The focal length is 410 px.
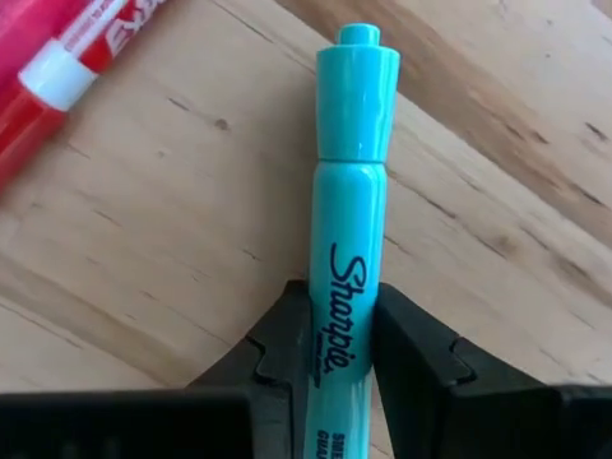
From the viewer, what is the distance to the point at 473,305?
0.104 metres

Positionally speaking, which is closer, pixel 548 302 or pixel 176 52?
pixel 176 52

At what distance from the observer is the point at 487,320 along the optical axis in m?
0.106

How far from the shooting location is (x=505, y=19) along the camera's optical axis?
90 millimetres

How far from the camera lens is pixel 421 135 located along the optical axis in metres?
0.093

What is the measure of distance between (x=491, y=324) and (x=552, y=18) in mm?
73

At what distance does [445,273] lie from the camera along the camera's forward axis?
0.331 feet

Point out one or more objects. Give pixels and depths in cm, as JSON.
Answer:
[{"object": "teal highlighter", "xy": [349, 203], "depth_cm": 8.1}]

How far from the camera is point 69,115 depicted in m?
0.081

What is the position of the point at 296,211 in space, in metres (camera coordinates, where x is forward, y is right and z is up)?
(0.092, -0.002, 0.004)

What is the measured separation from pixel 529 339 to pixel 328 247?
6.5cm

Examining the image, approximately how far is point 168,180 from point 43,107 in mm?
26

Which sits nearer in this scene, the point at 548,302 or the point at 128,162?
the point at 128,162

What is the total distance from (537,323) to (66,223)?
0.380 feet

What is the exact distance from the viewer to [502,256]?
10.2 cm

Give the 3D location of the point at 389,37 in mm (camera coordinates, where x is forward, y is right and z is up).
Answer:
(87, 18, 41)

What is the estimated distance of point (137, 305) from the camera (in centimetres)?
9.1
